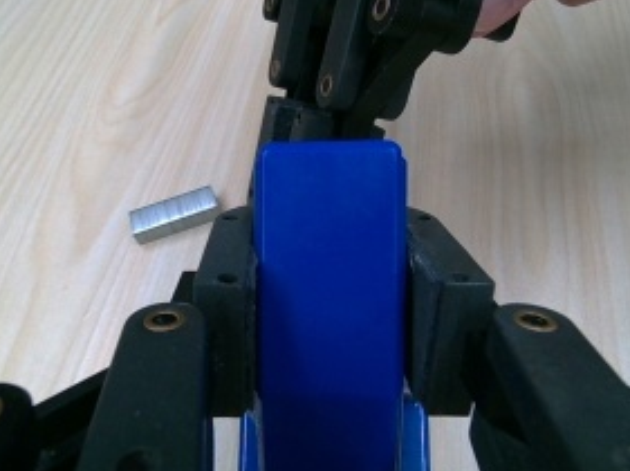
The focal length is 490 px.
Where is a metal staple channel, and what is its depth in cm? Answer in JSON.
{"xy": [189, 209], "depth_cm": 19.7}
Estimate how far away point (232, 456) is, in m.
0.152
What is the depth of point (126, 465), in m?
0.048
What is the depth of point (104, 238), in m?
0.205
